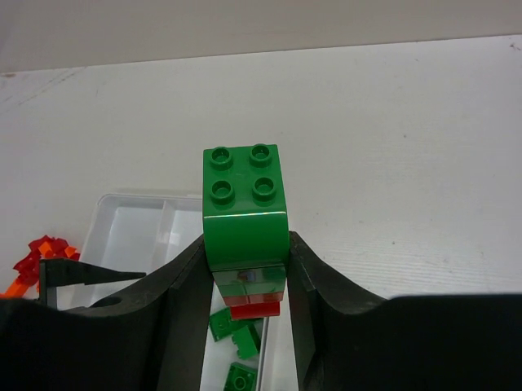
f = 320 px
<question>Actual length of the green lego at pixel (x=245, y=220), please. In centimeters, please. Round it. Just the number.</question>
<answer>5</answer>
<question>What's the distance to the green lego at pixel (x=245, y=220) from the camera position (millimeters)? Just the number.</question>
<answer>120</answer>
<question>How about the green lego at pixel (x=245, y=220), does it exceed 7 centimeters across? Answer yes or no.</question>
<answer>no</answer>
